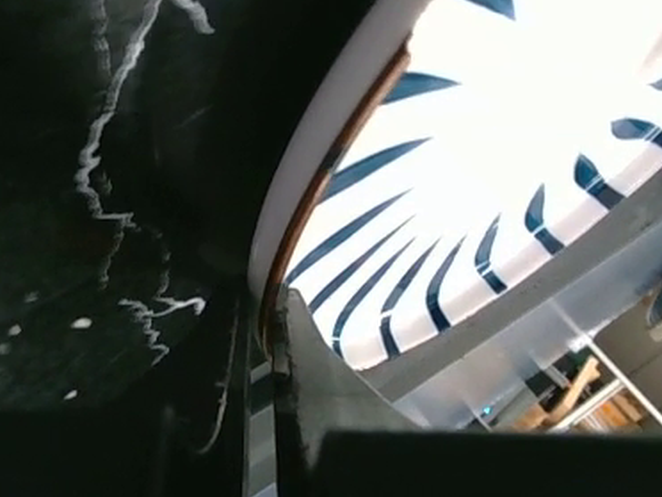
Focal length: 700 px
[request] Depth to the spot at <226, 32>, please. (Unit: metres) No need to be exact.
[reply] 0.10 m
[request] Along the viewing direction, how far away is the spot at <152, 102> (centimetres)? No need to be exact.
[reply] 10 cm
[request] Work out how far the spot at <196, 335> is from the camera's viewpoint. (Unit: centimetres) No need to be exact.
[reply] 11 cm
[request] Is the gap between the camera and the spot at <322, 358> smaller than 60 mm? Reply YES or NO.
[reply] NO
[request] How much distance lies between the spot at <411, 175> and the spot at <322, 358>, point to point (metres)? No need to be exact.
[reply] 0.08 m
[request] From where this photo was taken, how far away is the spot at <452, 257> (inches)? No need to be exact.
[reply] 9 in
